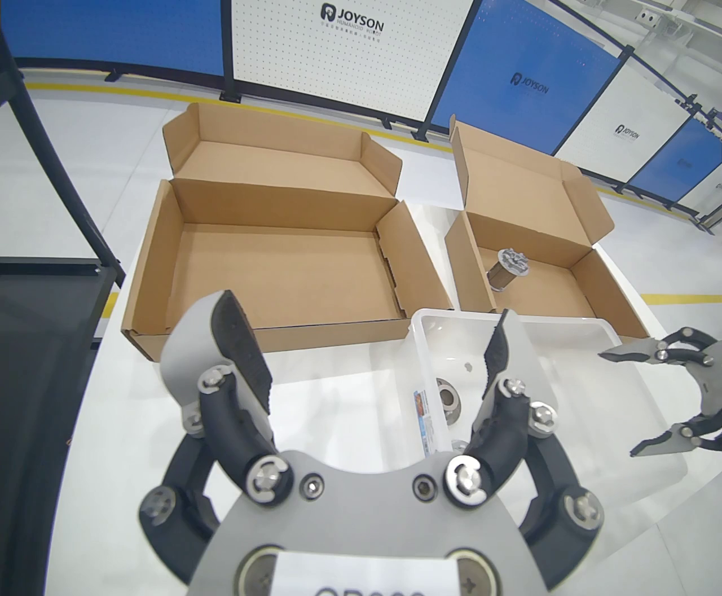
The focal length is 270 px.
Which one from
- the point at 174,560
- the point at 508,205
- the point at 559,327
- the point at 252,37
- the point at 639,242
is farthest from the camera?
the point at 639,242

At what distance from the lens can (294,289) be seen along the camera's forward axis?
0.36m

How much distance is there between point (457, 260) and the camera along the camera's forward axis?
445 mm

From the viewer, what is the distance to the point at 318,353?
1.048 ft

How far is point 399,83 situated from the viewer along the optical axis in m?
1.71

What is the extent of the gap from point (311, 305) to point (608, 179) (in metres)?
3.53

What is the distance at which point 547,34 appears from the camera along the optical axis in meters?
1.54

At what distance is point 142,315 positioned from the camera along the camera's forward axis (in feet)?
0.78

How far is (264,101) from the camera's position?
5.617 ft

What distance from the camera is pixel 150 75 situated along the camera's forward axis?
4.873 feet

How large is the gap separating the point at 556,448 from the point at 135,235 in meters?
1.35

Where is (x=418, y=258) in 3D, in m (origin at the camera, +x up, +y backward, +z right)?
(0.056, -0.369, 0.081)

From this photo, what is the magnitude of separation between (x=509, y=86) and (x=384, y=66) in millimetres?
904

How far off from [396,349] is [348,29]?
1954 mm

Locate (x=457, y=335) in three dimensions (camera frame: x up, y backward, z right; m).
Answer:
(-0.041, -0.310, 0.113)

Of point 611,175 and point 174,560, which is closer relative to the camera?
point 174,560

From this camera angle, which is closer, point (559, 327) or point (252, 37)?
point (559, 327)

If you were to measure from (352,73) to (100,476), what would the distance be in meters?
2.13

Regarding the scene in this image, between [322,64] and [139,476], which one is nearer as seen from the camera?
[139,476]

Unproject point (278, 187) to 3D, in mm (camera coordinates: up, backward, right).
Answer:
(153, -363, -110)

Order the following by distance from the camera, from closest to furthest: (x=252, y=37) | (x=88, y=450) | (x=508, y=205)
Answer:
(x=88, y=450)
(x=508, y=205)
(x=252, y=37)

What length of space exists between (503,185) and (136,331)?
63.0cm

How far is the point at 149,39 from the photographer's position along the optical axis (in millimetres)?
1318
